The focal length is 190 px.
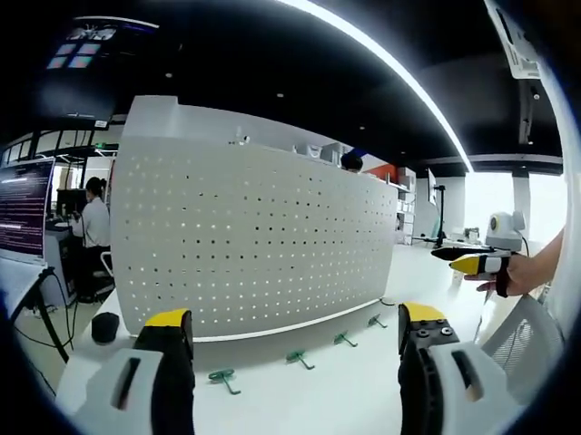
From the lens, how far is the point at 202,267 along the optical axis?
29.3 centimetres

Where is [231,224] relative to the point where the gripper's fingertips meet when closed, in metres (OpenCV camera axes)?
(-0.101, -0.045, 0.189)

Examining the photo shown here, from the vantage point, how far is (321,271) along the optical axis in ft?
1.368

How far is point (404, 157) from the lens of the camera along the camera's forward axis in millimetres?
3934

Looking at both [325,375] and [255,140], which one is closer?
[325,375]

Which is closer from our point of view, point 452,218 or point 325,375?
point 325,375

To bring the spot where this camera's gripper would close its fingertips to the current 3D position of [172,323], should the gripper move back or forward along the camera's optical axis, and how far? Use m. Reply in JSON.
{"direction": "back", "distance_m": 0.047}

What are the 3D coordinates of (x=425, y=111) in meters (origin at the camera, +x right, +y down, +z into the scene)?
(2.183, -1.813, 2.229)

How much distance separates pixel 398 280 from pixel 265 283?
0.681m

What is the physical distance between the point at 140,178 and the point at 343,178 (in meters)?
0.411

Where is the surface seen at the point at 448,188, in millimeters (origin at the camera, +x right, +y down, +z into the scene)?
(4338, -928, 4000)

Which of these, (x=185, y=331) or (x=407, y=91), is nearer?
(x=185, y=331)

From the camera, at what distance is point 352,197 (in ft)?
1.459

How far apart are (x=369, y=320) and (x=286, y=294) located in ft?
0.761

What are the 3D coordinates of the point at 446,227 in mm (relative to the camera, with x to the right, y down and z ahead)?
(4127, 180, 3980)

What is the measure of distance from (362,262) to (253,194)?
34.0 centimetres

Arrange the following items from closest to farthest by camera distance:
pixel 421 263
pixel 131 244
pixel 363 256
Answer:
1. pixel 131 244
2. pixel 363 256
3. pixel 421 263

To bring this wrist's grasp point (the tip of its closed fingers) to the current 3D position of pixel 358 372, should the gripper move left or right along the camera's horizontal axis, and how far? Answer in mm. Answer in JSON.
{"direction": "right", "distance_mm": 116}

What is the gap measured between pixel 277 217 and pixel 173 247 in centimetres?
19.3

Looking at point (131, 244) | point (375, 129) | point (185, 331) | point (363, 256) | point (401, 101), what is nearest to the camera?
point (185, 331)

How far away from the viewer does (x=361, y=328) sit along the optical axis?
395mm

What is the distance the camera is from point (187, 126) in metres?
2.243

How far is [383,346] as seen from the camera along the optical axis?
312 millimetres

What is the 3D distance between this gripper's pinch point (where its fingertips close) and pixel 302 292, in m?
0.292

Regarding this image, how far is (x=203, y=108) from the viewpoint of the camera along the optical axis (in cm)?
232.3

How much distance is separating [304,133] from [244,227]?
3.230m

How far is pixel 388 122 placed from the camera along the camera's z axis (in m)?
2.781
